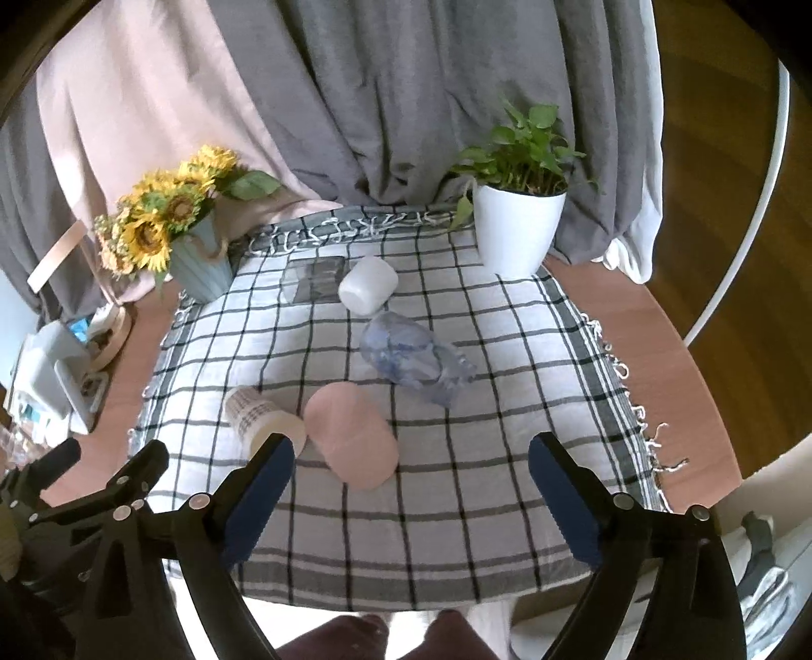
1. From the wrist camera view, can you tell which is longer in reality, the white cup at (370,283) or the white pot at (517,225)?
The white pot.
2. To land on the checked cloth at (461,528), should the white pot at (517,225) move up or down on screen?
Down.
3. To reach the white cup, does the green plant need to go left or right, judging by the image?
Left.
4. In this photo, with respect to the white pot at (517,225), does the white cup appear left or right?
Left.
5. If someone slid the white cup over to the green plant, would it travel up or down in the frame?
Up.
